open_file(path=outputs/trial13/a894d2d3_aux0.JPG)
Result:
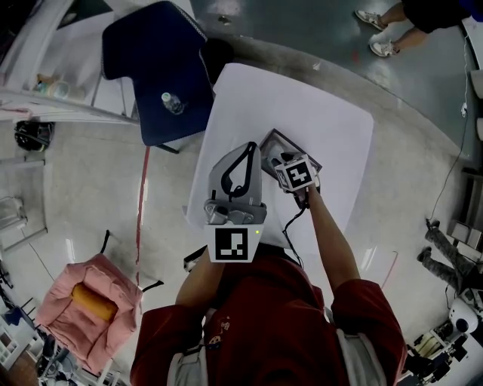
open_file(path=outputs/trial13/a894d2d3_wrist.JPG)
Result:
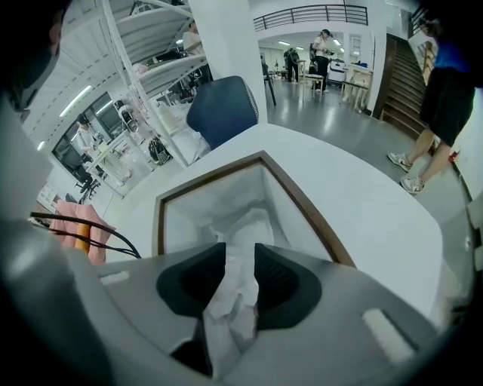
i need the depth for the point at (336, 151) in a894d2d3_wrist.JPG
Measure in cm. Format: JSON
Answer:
{"answer_cm": 20.4}
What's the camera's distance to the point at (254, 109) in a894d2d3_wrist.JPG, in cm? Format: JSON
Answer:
{"answer_cm": 48.5}
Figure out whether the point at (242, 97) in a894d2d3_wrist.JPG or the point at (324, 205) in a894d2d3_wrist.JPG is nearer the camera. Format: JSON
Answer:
{"answer": "point at (324, 205) in a894d2d3_wrist.JPG"}
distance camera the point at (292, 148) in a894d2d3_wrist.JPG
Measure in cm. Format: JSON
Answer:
{"answer_cm": 23.5}
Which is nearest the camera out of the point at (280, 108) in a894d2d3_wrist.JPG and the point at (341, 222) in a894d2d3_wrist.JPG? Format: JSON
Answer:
{"answer": "point at (341, 222) in a894d2d3_wrist.JPG"}
